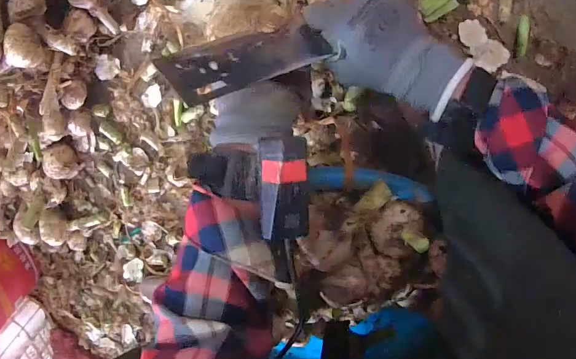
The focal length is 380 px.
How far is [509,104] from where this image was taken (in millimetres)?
234

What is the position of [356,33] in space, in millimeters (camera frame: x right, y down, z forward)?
(49, -101, 247)

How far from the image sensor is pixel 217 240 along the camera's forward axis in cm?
25.9

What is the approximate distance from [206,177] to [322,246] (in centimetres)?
13.1

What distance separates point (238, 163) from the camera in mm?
271

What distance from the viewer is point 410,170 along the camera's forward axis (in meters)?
0.480

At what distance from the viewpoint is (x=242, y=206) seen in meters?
0.268

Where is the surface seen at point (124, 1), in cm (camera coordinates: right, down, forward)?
(-21.9, -23.3, 43.0)

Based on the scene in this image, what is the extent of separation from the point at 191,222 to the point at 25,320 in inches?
34.58

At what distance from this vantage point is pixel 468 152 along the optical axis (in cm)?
28.6

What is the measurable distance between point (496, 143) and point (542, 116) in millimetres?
41

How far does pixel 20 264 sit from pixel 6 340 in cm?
25.2

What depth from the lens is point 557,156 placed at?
220 millimetres

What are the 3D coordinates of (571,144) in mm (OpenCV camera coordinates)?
(202, -19, 212)

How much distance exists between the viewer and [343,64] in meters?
0.277

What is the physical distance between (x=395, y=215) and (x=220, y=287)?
197 millimetres

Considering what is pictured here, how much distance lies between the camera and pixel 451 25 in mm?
388

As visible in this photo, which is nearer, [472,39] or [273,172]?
[273,172]

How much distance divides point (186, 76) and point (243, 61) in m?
0.042
